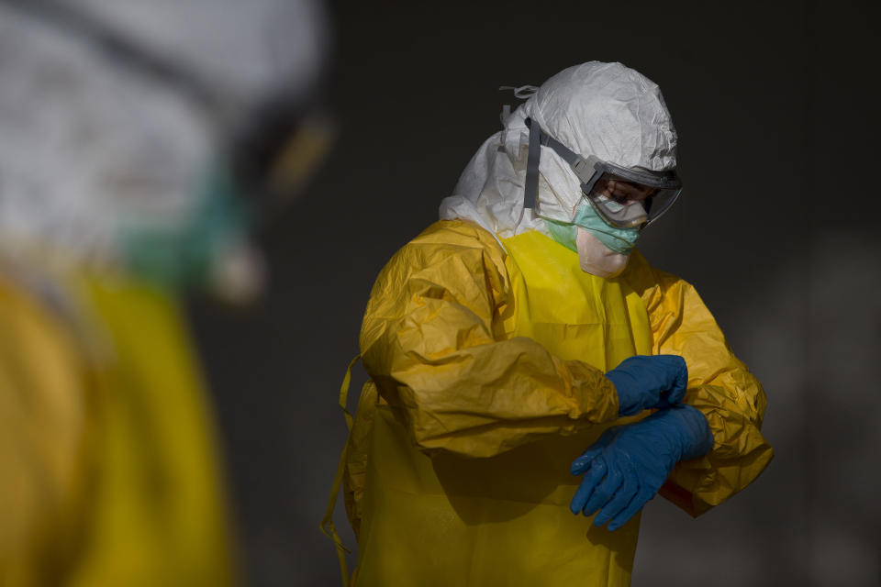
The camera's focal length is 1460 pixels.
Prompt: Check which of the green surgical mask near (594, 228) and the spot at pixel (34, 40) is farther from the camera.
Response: The green surgical mask near (594, 228).

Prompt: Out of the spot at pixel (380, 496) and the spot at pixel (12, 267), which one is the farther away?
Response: The spot at pixel (380, 496).

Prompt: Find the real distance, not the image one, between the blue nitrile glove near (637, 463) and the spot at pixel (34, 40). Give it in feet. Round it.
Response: 4 ft.

